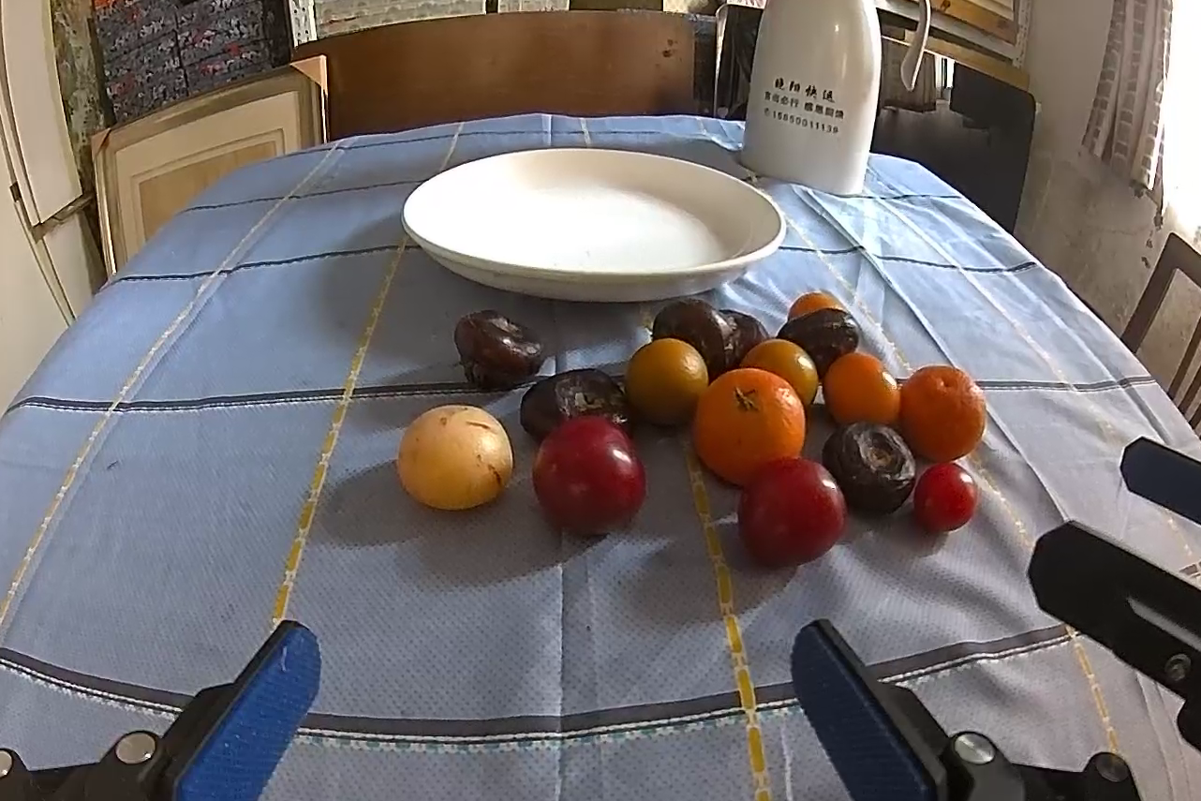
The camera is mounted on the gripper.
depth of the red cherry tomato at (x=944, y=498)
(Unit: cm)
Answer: 19.4 centimeters
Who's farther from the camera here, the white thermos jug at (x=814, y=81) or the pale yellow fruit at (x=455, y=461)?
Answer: the white thermos jug
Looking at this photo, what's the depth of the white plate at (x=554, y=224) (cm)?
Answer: 39.4 centimeters
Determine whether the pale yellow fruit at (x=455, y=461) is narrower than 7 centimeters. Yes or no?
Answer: yes
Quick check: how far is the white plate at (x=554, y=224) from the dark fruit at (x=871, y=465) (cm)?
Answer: 28.6 centimeters
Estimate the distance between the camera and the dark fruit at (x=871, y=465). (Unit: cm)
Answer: 20.9 centimeters
